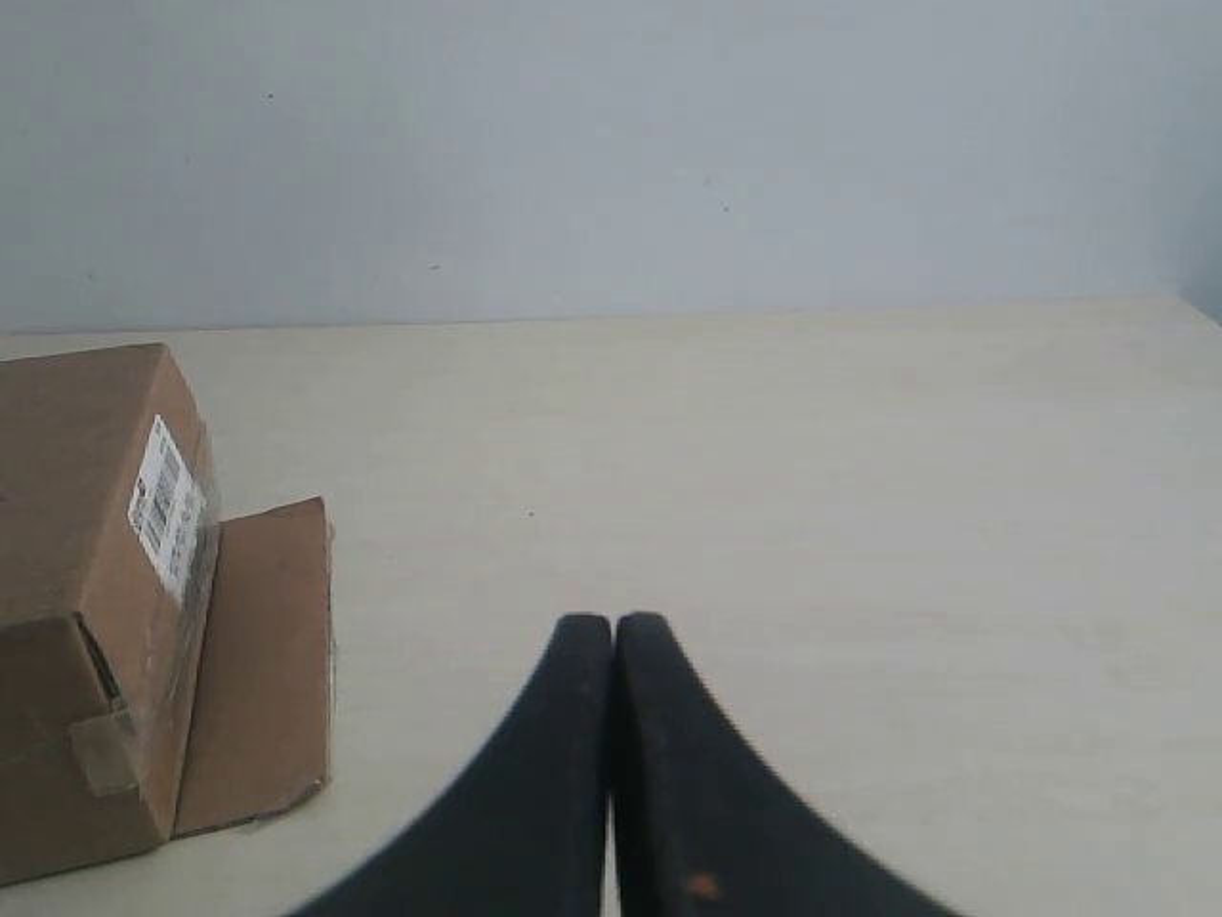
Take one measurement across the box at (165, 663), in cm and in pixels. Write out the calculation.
Actual span ≈ 20.2 cm
Opposite edges: (165, 348), (165, 841)
Apparent span = 841 − 348 = 493 px
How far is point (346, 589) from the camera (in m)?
0.444
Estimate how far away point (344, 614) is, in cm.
42.8
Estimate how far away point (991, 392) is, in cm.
59.7
